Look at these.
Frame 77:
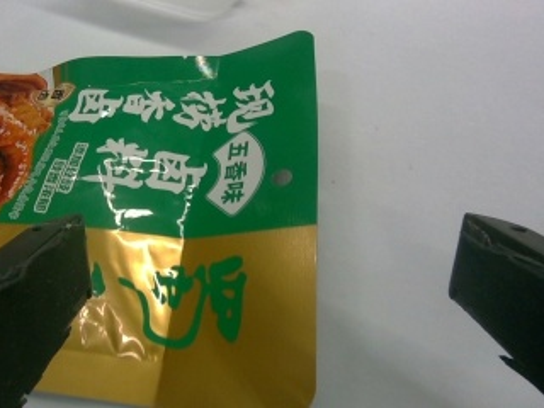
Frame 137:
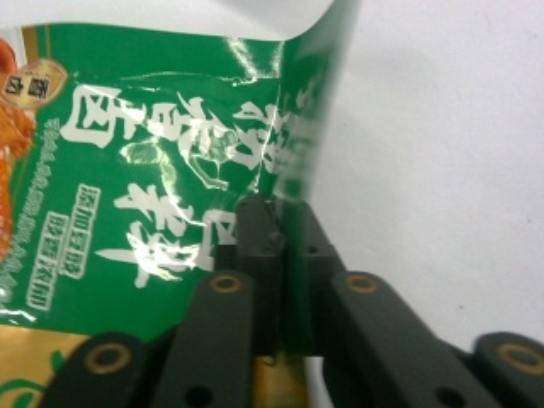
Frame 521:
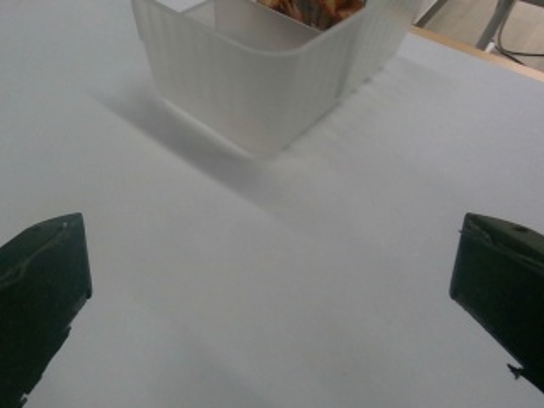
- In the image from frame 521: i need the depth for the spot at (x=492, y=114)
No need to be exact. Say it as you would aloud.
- Thirteen inches.
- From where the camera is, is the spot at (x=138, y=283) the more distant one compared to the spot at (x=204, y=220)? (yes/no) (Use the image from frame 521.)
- No.
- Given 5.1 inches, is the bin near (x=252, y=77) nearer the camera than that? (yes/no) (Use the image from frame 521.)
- No.
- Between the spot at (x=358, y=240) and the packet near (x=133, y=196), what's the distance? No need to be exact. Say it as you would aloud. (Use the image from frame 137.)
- Three inches.
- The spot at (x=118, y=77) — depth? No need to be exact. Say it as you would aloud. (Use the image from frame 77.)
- Seven inches.
